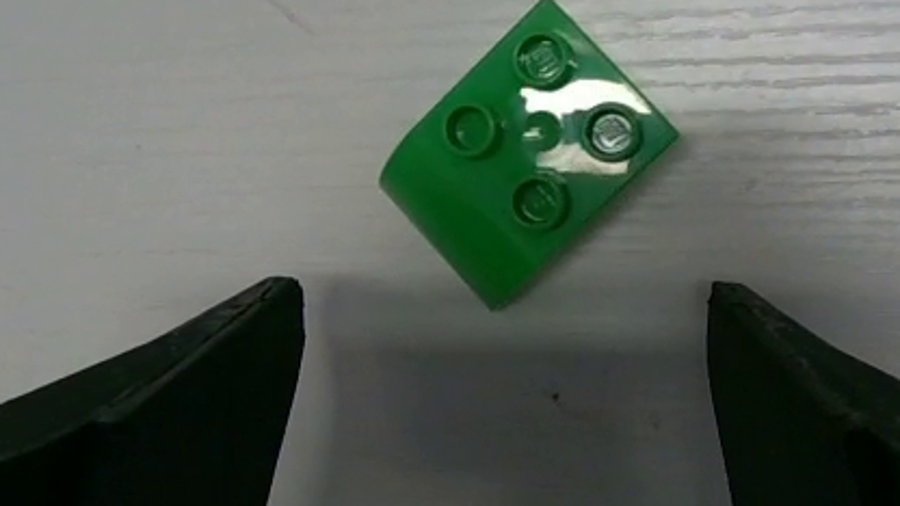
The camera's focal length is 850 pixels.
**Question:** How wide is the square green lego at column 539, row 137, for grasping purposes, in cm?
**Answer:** 4.4 centimetres

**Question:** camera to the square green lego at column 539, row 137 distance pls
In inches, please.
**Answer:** 5.7 inches

